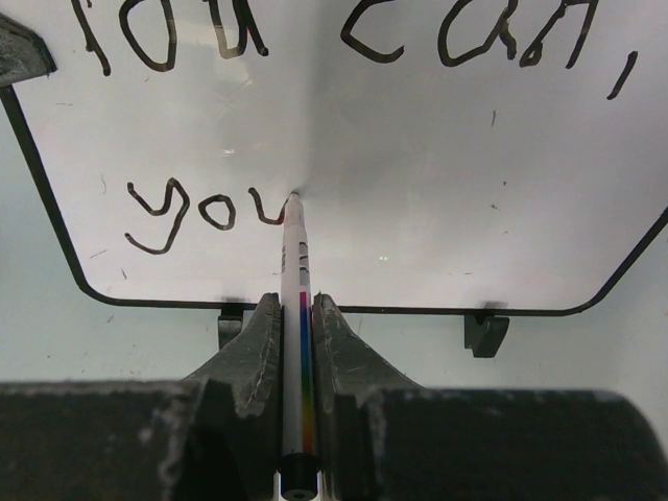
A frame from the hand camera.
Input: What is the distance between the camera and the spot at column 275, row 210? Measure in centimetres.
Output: 20.7
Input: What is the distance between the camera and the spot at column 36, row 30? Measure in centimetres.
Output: 14.4
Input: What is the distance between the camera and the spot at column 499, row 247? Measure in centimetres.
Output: 23.3
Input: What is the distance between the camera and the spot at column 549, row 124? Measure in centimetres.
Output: 18.6
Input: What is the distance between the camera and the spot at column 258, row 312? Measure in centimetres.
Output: 12.1
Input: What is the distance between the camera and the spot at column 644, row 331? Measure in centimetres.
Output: 30.4
